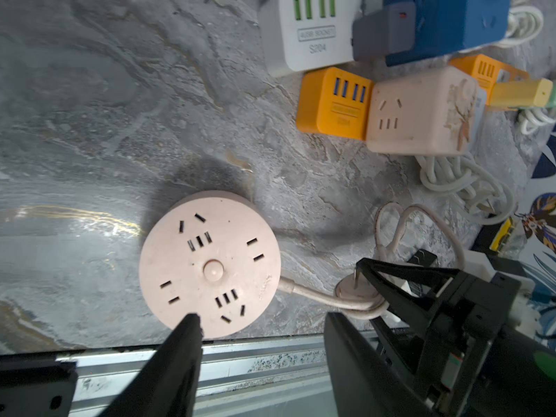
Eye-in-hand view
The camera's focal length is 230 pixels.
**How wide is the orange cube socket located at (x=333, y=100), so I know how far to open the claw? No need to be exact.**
63 millimeters

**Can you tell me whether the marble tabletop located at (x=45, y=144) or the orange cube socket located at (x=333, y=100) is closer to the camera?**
The marble tabletop

